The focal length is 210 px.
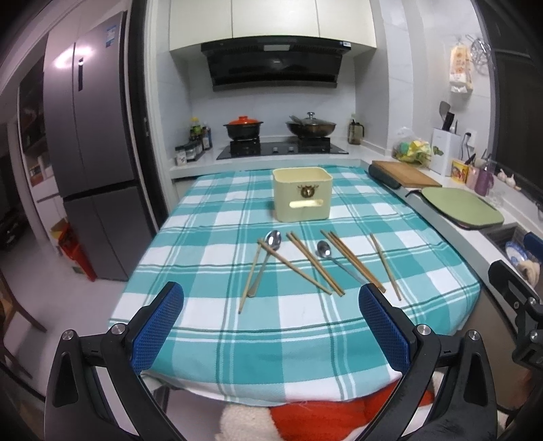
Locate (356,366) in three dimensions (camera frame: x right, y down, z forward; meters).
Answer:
(0.129, 0.211, 0.240)

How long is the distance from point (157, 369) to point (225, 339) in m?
0.13

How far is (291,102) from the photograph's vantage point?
133.6 cm

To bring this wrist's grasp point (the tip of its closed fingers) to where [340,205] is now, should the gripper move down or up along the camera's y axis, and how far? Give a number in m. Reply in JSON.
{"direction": "up", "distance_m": 0.100}

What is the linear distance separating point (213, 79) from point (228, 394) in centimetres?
152.9

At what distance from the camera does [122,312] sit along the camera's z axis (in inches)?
12.60

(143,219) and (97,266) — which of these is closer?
(143,219)

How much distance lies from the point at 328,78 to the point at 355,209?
1.10m

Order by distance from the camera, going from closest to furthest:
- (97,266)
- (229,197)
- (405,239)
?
(405,239), (229,197), (97,266)

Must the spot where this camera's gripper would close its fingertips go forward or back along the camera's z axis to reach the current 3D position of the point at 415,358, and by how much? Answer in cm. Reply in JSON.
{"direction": "back", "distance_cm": 8.1}

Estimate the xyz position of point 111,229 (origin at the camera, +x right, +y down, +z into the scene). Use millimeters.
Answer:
(-1028, 32, 1083)

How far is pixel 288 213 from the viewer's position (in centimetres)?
58.0

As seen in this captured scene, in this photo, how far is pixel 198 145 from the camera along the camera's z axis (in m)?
1.17

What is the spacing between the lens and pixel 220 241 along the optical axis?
533 mm

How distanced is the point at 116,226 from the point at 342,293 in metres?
1.32

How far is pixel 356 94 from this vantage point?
1274mm

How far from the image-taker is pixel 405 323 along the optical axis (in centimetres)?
6.7

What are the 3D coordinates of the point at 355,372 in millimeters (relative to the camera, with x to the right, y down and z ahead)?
(126, 217, 231)

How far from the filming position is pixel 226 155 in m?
1.14

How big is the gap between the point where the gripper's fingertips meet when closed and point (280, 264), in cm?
32.2

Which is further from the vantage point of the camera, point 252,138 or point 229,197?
point 252,138

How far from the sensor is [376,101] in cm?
103.7

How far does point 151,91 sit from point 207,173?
0.52 metres

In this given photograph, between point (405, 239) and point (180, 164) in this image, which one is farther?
point (180, 164)

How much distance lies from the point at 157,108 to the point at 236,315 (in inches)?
38.88

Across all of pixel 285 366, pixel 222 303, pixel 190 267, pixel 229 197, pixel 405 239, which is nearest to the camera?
pixel 285 366

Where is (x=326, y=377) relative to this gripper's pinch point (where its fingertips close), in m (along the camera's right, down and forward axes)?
(0.081, 0.182, 0.102)
